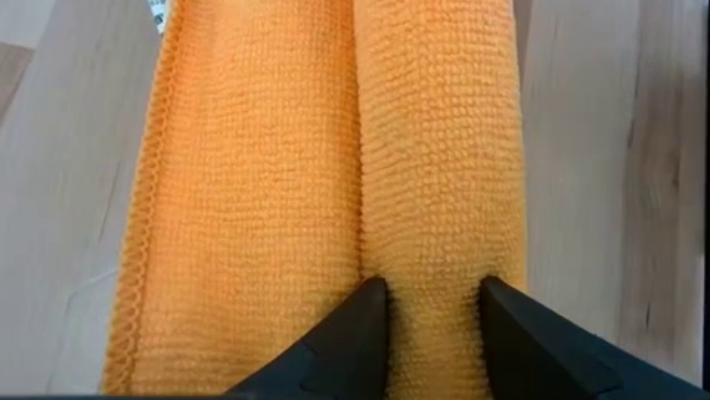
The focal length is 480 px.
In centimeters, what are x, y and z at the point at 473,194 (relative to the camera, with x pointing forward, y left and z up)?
(9.9, -2.5, 0.1)

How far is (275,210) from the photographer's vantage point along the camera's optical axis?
4.22 inches

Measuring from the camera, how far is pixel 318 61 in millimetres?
116

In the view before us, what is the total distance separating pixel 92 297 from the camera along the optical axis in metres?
0.103

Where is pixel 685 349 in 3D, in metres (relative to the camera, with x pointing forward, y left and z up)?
(0.096, -0.071, -0.032)

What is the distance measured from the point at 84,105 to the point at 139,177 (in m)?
0.023

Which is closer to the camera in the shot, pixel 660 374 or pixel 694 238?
pixel 660 374

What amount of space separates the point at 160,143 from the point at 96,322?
0.041 meters

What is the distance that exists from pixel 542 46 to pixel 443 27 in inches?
1.10

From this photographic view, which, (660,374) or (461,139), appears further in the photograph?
(461,139)

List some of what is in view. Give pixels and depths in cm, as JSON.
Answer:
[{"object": "orange towel", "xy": [409, 154], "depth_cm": 10.2}]

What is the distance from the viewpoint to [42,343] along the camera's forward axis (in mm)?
101

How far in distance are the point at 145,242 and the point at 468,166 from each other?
7.2cm

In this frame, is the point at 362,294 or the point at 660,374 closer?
the point at 660,374

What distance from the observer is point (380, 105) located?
0.107 m

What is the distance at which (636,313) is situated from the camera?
9.8 centimetres

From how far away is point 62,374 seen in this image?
0.100m

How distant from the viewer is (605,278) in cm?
10.0
